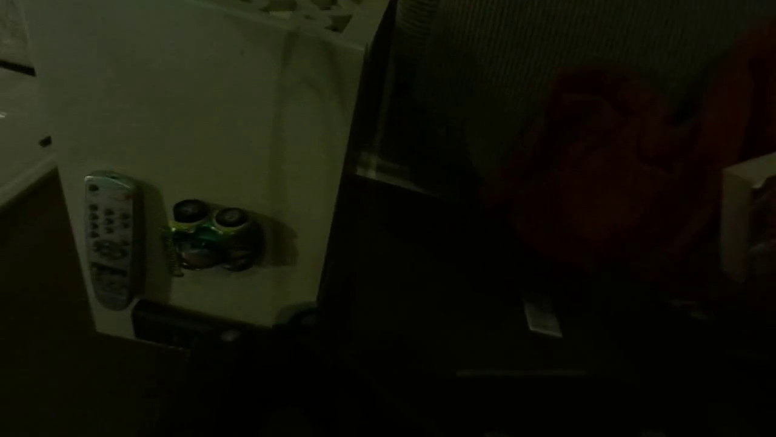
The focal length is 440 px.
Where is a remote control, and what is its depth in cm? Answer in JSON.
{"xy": [114, 217], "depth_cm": 41.9}
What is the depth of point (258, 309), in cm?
50.0
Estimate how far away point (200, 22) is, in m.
0.329
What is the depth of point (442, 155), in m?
0.490
